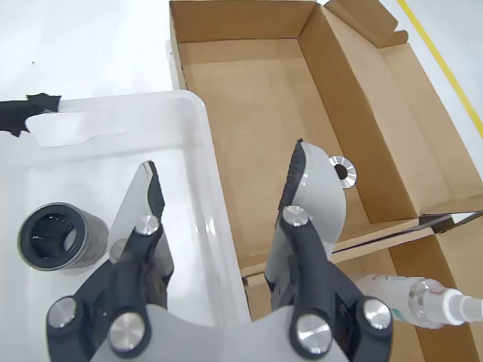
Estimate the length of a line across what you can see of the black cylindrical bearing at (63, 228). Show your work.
Actual size: about 5.0 cm
Edges: (63, 203), (63, 269)
Apparent size = 269 - 203 = 66 px
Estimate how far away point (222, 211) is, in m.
0.192
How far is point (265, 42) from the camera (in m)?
0.384
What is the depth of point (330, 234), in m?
0.097
